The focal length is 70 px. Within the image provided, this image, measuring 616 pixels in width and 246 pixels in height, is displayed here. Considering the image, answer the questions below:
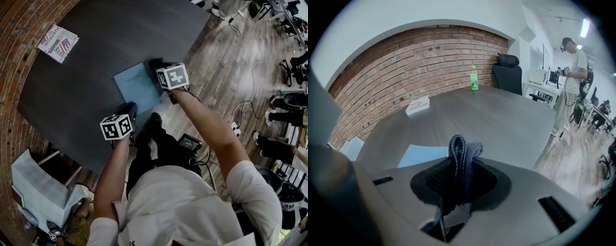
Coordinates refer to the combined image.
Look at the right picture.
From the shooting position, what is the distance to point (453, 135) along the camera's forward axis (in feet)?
0.778

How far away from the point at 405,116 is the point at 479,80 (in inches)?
33.57

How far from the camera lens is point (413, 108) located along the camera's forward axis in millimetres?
438

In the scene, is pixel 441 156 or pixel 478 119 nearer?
pixel 441 156

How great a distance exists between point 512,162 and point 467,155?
13.0 cm

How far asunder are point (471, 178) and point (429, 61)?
2.613 feet

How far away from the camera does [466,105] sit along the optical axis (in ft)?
1.305

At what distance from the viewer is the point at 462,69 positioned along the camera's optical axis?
2.148 feet

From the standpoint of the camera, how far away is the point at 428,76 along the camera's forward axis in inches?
22.33

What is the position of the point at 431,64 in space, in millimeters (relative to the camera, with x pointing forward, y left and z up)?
(520, 265, 515)

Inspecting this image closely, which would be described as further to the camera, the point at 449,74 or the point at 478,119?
the point at 449,74

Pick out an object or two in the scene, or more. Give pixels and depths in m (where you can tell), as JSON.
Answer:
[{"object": "bunched dark blue cloth", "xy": [461, 153], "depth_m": 0.096}, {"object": "green bottle", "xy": [474, 79], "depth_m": 0.572}, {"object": "black chair", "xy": [508, 72], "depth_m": 0.721}, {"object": "person", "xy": [573, 72]}]

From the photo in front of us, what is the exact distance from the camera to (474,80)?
57.9 cm

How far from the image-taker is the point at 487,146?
7.33 inches

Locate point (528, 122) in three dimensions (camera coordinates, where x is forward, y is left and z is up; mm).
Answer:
(223, -262, -2)

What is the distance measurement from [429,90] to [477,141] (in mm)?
660

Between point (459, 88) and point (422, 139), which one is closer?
point (422, 139)

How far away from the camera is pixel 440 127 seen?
0.933ft
